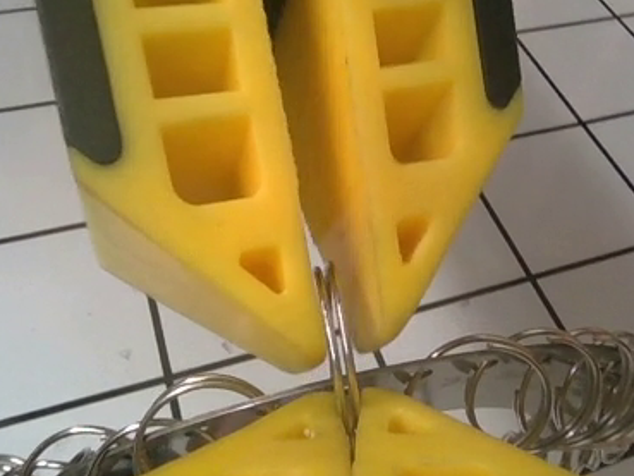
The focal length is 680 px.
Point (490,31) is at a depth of 9.4 centimeters.
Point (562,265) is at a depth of 38.4 centimeters.
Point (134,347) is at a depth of 33.3 centimeters.
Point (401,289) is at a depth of 9.0 centimeters.
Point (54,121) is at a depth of 41.3 centimeters.
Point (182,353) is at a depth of 33.3 centimeters.
